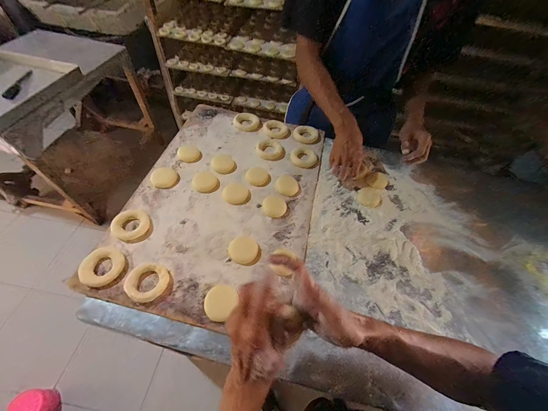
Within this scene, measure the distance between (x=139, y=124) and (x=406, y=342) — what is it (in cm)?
209.2

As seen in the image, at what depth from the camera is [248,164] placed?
0.639m

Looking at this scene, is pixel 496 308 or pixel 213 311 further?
pixel 496 308

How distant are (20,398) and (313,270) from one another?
4.405 feet

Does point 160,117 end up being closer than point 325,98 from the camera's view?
No

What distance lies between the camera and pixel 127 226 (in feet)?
1.665

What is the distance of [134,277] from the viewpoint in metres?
0.440

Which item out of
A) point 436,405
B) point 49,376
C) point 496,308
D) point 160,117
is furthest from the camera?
point 160,117

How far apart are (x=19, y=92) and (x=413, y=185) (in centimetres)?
165.8

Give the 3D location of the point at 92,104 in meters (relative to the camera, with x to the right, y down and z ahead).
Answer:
(-1.366, -0.760, 1.765)

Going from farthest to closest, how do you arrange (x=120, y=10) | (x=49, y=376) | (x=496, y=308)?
(x=120, y=10) → (x=49, y=376) → (x=496, y=308)

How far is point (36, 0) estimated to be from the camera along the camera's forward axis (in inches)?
53.18

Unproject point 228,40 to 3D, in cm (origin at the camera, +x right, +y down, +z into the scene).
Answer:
(-26.4, -94.7, 134.7)

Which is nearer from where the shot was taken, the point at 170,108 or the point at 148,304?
the point at 148,304

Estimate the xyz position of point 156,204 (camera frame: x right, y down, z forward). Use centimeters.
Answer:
(-27.5, -0.2, 54.8)

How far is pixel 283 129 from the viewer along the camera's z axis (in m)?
0.722

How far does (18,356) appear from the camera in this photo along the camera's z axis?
3.733ft

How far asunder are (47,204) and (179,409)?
134.4 cm

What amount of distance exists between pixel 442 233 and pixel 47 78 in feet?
5.474

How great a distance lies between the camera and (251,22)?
142.9 centimetres

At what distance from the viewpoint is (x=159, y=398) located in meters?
1.099

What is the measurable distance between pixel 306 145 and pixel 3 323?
1.766 m

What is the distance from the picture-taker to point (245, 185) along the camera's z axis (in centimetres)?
60.2
